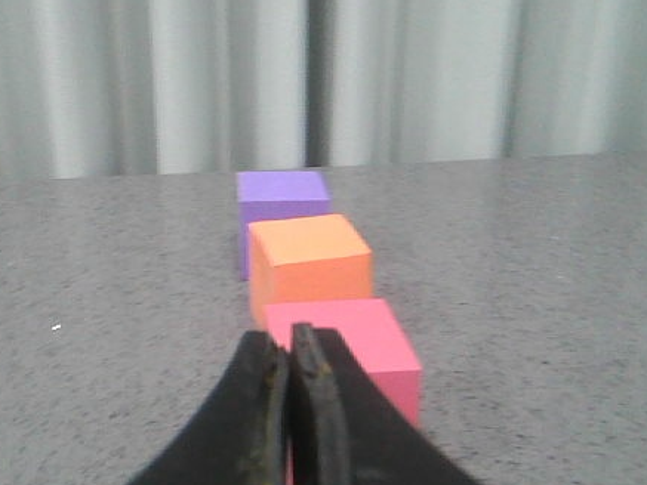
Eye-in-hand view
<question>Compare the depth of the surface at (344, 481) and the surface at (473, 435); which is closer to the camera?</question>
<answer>The surface at (344, 481).</answer>
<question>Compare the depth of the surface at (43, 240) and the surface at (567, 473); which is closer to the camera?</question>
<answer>The surface at (567, 473).</answer>
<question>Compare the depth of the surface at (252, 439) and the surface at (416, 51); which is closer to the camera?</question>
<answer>The surface at (252, 439).</answer>
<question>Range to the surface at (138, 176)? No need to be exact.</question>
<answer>685 millimetres.</answer>
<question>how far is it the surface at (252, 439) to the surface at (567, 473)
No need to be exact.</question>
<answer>300 millimetres.</answer>
